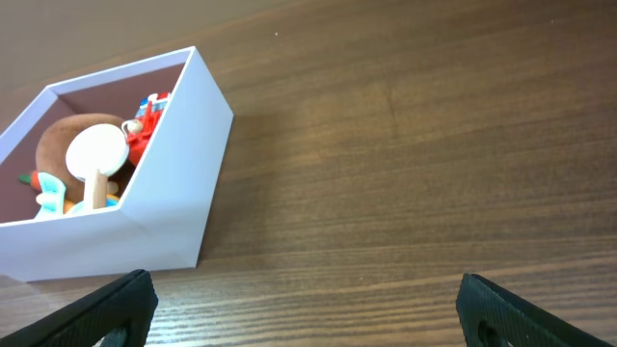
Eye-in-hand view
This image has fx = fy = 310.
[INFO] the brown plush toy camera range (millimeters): 270
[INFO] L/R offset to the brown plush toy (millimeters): left 215
